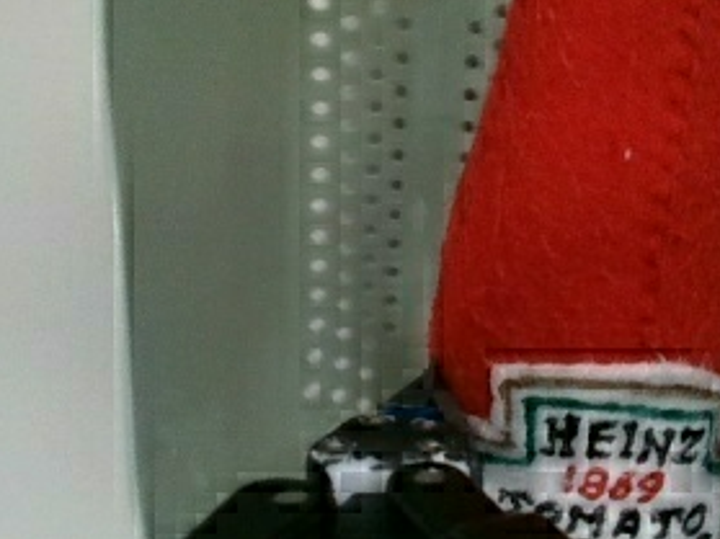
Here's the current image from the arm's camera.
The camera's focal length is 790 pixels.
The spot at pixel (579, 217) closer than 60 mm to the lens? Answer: no
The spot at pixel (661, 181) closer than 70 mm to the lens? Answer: no
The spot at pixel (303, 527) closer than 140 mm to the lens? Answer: yes
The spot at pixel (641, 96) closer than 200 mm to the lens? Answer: yes
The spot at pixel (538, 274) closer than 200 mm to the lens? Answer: yes
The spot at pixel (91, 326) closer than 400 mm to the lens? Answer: yes
